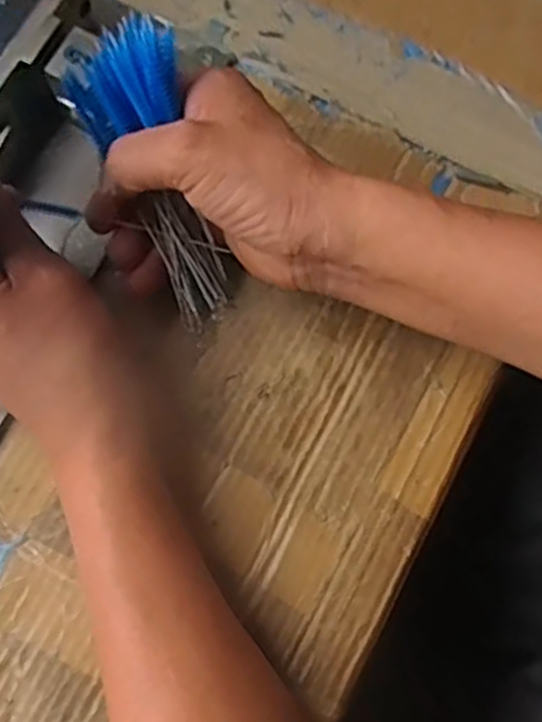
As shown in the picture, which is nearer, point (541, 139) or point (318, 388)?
point (318, 388)

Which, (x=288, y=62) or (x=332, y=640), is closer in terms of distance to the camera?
(x=332, y=640)

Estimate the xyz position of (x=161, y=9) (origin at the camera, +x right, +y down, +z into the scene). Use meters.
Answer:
(-0.064, -0.205, 0.481)

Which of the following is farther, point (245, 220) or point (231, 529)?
point (231, 529)

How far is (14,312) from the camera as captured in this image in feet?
1.062

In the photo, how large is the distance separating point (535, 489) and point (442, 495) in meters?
0.123

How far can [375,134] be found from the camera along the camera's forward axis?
45.8cm

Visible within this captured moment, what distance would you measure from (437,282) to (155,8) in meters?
0.267

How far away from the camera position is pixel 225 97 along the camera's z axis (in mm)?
354

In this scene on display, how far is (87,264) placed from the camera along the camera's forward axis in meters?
0.422

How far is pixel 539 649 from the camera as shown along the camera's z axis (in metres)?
0.461

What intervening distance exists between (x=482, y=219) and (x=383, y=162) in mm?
139

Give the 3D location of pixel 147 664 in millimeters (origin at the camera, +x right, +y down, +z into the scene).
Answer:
(-50, 123, 301)

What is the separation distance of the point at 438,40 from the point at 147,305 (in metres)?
0.244

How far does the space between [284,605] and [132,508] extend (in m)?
0.097

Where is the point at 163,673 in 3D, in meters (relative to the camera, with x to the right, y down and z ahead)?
(-0.043, 0.126, 0.299)

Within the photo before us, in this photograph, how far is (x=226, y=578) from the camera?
366 millimetres

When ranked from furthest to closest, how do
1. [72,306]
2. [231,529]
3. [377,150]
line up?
[377,150] > [231,529] > [72,306]

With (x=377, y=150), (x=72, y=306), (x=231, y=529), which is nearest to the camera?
(x=72, y=306)

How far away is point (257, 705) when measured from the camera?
305mm

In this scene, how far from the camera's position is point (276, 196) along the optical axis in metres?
0.331

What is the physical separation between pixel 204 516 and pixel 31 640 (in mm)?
102

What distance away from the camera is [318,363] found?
409 millimetres
